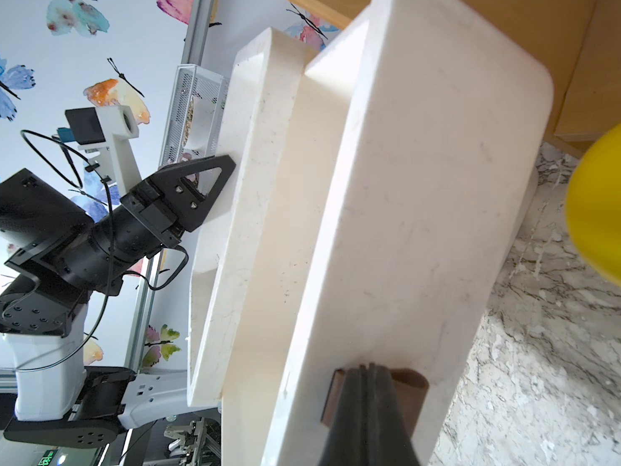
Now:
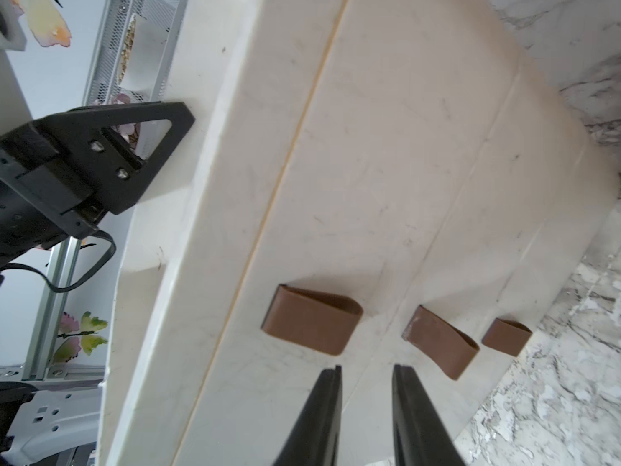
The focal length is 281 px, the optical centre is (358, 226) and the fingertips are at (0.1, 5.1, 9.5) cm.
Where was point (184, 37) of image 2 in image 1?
[227, 110]
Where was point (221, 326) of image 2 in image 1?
[249, 275]
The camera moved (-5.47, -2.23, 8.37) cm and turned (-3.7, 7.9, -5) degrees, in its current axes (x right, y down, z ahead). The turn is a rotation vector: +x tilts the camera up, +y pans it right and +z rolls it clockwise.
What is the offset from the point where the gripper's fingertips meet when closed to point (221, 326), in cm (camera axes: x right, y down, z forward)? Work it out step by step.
In image 1: (249, 275)
Lens distortion: small
With the camera's turn undone = (249, 275) rotated by (3.7, -7.9, 5) degrees = (199, 247)
Disparity in y = 247 - 326 = -79 px
Pixels from centre = 247 - 226 = 21 px
Depth = (focal length · move down - pixels from centre · move ahead) / disparity = (281 · (-2.23) - 21 · 8.37) / (-79) = (-626.63 - 175.77) / (-79) = -802.4 / (-79) = 10.2 cm
Right of the camera ≈ -5.0 cm
Down from the camera ≈ 3.4 cm
Offset = (right, down, depth) - fingertips = (-5.0, 3.4, 10.2) - (0.1, 5.1, 9.5) = (-5.1, -1.7, 0.7) cm
Between the fingers? no
